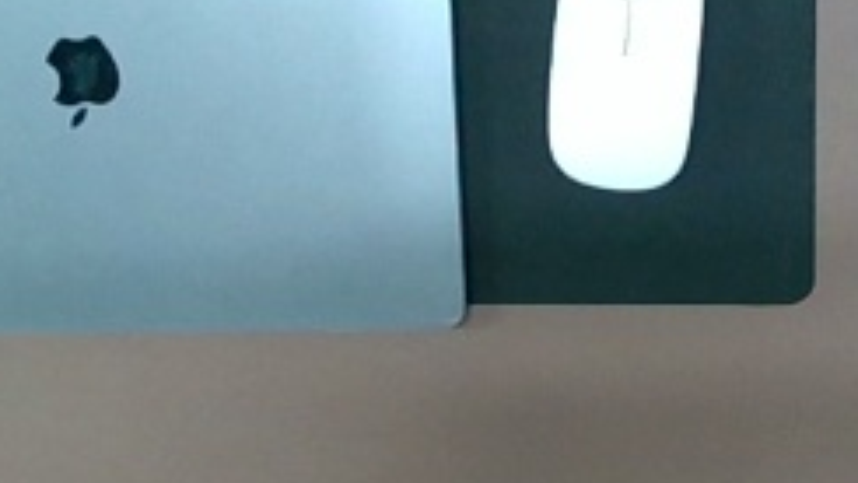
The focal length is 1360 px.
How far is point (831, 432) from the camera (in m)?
0.575
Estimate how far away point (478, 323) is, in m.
0.577
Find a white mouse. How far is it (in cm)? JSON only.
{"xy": [628, 12], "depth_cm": 54.4}
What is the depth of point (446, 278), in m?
0.561
